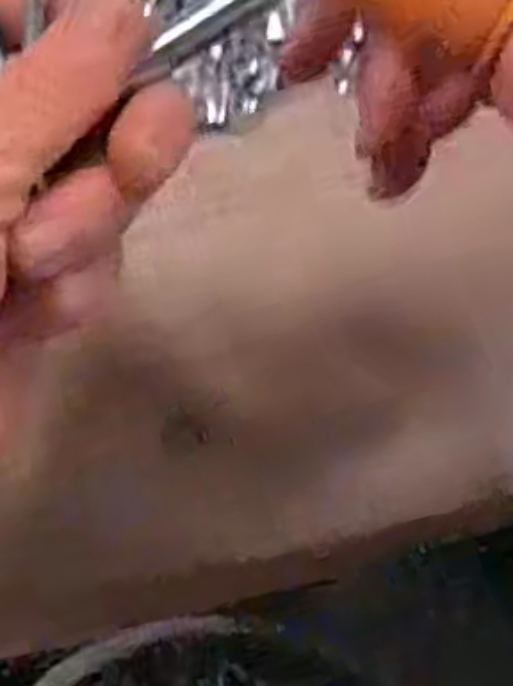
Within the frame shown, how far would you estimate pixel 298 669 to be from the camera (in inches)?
23.37

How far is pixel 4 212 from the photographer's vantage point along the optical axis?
0.21m

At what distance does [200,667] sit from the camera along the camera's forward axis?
0.59 m

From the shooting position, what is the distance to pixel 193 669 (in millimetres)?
589

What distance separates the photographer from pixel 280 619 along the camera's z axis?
23.50 inches
